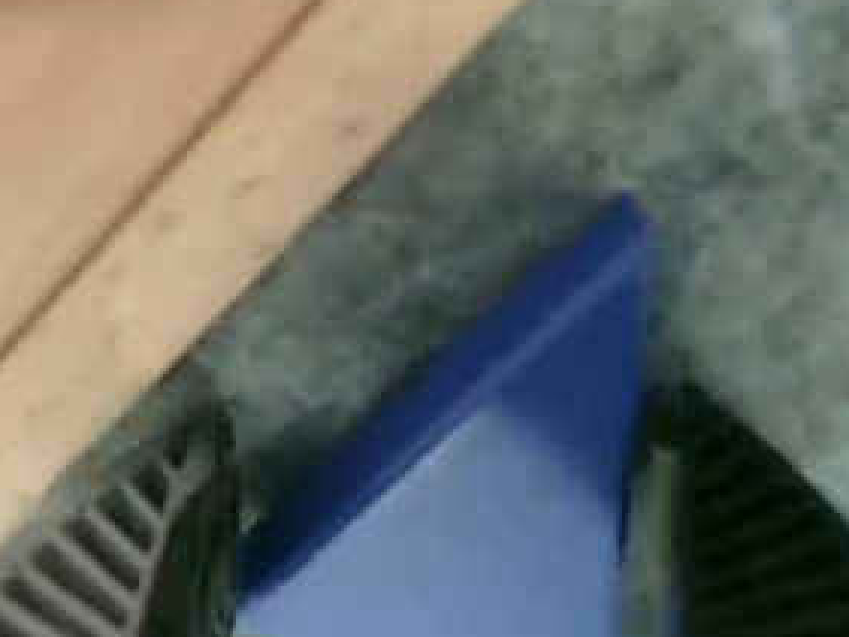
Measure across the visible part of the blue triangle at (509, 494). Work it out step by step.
Actual span ~ 2.6 cm
Edge pixels: (310, 477), (626, 505)
Span in the image = sqrt((626 - 310)**2 + (505 - 477)**2) = 317 px
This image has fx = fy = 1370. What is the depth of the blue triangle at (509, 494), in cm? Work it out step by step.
Distance = focal length * actual span / span in the image = 1370 * 2.6 / 317 = 11.2 cm
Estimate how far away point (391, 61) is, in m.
0.091
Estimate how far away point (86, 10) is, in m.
0.086
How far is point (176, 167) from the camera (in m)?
0.092
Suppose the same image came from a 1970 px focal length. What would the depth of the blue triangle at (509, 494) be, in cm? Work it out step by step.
Distance = focal length * actual span / span in the image = 1970 * 2.6 / 317 = 16.2 cm
